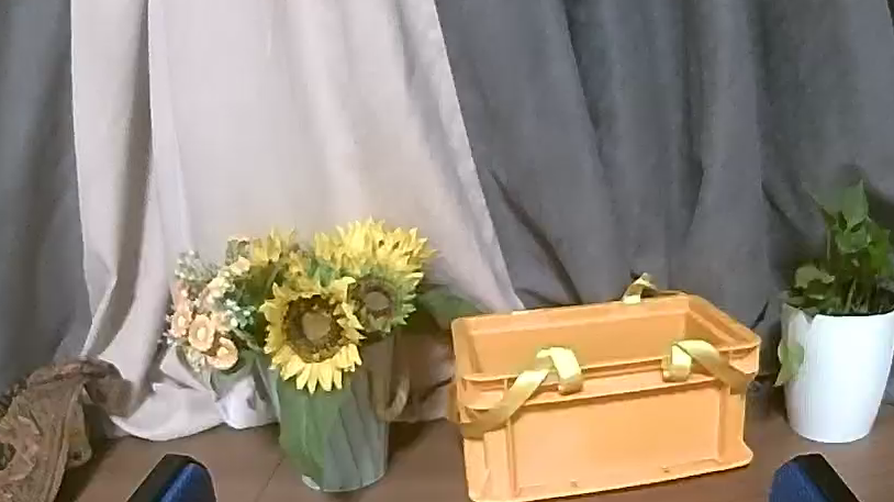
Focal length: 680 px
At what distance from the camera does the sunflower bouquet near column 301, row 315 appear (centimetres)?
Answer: 56.7 centimetres or so.
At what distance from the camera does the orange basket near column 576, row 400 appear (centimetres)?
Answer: 60.6 centimetres or so.
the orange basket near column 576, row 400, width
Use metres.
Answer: Roughly 0.286 metres.
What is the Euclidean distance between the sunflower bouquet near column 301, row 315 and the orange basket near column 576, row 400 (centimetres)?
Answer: Around 25.7 centimetres, point to point.
